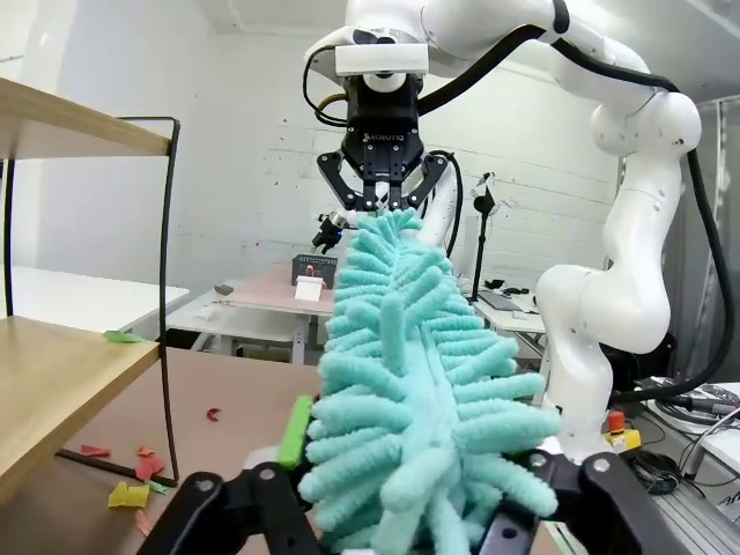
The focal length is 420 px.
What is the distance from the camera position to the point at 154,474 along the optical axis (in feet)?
1.247

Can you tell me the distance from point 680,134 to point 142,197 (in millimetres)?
2592

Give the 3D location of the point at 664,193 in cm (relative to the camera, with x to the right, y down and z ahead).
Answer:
(46.9, -14.4, 54.1)

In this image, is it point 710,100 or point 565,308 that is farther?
point 710,100

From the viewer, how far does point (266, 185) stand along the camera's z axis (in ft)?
10.362

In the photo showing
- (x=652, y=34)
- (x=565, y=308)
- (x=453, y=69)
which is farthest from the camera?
(x=652, y=34)

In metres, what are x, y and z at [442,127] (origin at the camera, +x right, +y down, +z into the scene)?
(0.581, -1.266, 3.202)

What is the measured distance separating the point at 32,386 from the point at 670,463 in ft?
3.361

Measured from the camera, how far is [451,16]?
14.83 inches

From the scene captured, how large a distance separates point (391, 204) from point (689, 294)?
12.199ft

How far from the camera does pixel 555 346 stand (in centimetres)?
62.9

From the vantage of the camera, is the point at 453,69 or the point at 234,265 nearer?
the point at 453,69

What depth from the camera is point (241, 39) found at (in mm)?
2862

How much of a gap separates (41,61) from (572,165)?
154.81 inches

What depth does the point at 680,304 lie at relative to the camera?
3013mm

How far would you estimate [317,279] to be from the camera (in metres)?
1.813

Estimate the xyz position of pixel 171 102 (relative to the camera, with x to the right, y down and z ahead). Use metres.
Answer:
(-1.353, -1.236, 2.441)

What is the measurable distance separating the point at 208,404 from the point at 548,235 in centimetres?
351.1

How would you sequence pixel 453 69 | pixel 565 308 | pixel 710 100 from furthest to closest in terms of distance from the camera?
pixel 710 100 > pixel 565 308 > pixel 453 69

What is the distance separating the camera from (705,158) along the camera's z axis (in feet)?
8.785

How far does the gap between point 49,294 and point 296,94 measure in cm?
257.4

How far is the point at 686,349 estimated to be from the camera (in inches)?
111.86

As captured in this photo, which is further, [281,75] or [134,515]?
[281,75]
